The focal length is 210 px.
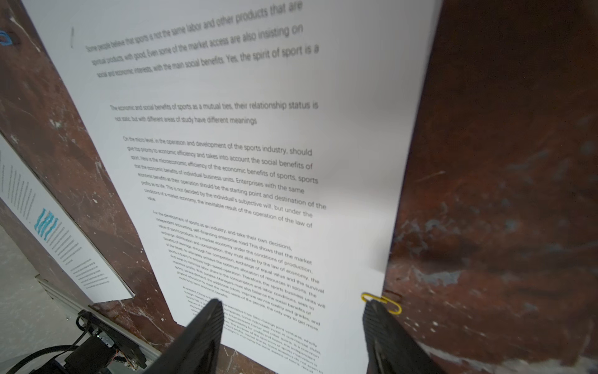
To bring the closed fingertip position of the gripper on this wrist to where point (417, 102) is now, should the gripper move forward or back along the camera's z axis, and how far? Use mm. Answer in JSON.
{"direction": "back", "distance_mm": 22}

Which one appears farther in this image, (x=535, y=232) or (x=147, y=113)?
(x=147, y=113)

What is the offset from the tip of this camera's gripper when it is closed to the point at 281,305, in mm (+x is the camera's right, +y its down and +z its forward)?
(-9, 31, 62)

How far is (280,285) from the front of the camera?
0.147 m

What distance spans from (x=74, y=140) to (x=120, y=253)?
12.7cm

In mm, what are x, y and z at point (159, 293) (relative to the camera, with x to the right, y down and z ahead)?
(-156, 116, 249)

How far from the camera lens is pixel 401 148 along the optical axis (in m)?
0.081

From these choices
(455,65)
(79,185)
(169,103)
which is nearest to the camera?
(455,65)

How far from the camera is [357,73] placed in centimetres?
7.6

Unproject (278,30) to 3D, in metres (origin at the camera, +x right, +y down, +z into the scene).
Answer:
(-0.005, -0.057, 0.081)

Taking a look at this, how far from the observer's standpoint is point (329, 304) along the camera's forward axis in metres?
0.134

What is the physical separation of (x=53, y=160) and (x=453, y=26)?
1.067 feet

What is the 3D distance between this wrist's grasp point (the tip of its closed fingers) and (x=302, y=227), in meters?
0.038

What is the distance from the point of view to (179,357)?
0.062 metres

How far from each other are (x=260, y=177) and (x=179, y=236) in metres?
0.106

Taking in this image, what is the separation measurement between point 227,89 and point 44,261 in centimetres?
61.8

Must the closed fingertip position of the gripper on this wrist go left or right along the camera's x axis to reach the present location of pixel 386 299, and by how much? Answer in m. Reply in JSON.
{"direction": "right", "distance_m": 0.051}

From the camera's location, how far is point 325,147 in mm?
93

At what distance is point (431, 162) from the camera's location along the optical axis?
3.15 inches

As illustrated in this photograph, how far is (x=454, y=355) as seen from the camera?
0.114m

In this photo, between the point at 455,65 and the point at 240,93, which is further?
the point at 240,93

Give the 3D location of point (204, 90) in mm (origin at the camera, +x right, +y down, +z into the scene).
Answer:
(-44, -46, 106)

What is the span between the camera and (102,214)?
21.9 cm

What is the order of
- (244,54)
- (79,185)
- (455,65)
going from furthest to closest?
(79,185) > (244,54) > (455,65)

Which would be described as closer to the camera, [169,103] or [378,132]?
[378,132]

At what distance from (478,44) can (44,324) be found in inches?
39.43

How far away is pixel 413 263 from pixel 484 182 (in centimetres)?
4.4
